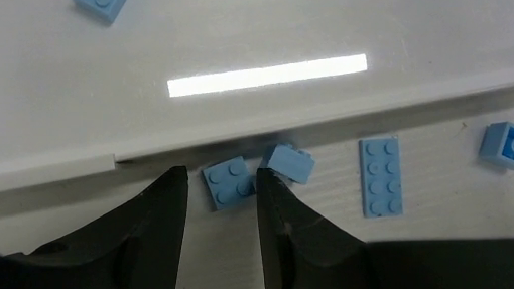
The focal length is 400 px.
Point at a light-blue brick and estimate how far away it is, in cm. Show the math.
Location: (228, 183)
Edges: (209, 191), (251, 175)
Size in pixels = sqrt((251 - 209)^2 + (191 - 175)^2) = 45 px
Physical size: about 1.7 cm
Depth = focal length * physical size / size in pixels = 400 * 1.7 / 45 = 15.1 cm
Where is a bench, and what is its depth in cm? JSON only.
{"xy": [452, 213], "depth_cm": 16.6}
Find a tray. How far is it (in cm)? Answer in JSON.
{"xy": [220, 16], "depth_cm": 15.5}
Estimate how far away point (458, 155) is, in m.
0.168
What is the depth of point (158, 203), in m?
0.104
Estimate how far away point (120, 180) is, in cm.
14.9
